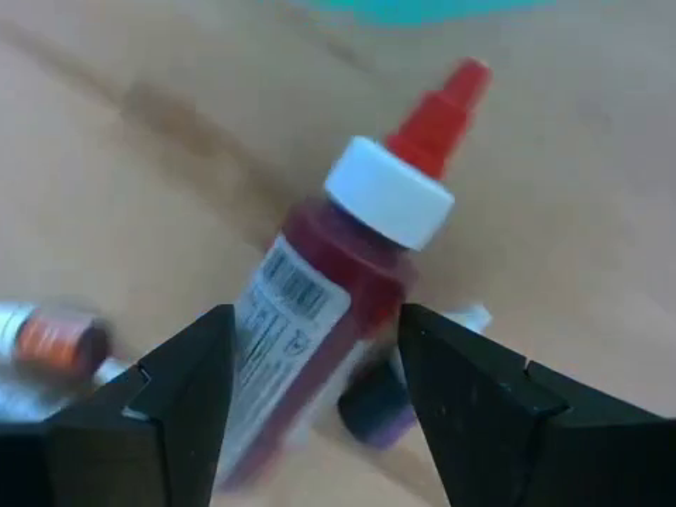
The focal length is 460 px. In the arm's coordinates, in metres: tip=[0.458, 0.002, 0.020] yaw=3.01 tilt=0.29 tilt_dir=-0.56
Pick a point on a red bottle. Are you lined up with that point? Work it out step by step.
Red bottle: pixel (320, 304)
Going straight down, the gripper lands at: (329, 331)
Offset right in the picture ~ 0.001 m
Offset up in the picture ~ 0.014 m
Picture right, in the arm's axes = (cos(yaw), sin(yaw)) = (cos(3.01), sin(3.01)) = (-0.991, 0.131)
Picture up, in the arm's axes = (-sin(yaw), cos(yaw)) = (-0.131, -0.991)
Move = offset right * picture right + offset up * picture up = 0.001 * (-0.991, 0.131) + 0.014 * (-0.131, -0.991) = (-0.003, -0.014) m
New position = tip + move = (0.458, 0.002) + (-0.003, -0.014) = (0.455, -0.012) m
Distance to move = sqrt((-0.003)**2 + (-0.014)**2) = 0.014 m
Lined up (within 0.02 m)? 0.014 < 0.02, so yes
